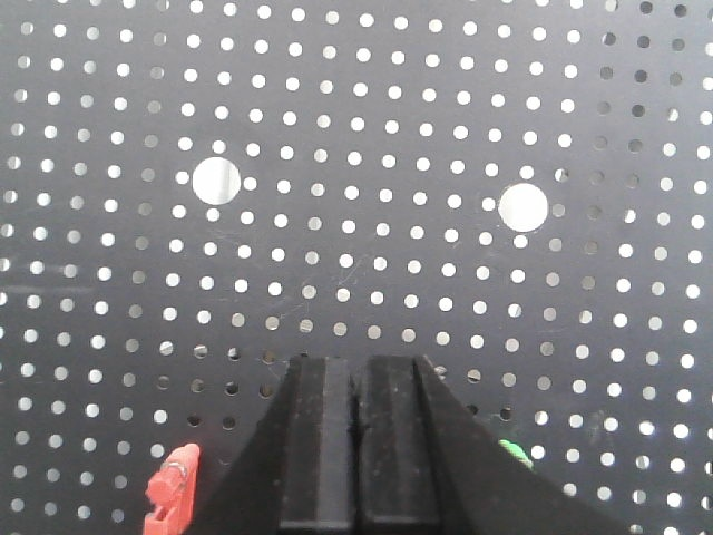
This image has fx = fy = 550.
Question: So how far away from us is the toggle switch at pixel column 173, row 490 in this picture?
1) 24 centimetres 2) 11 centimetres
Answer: 1) 24 centimetres

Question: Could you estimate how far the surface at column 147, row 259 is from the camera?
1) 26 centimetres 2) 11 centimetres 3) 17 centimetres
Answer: 1) 26 centimetres

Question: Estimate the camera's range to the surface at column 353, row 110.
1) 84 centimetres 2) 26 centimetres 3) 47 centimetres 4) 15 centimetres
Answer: 2) 26 centimetres

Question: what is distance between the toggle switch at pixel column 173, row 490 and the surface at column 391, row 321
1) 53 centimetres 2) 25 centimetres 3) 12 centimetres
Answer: 3) 12 centimetres

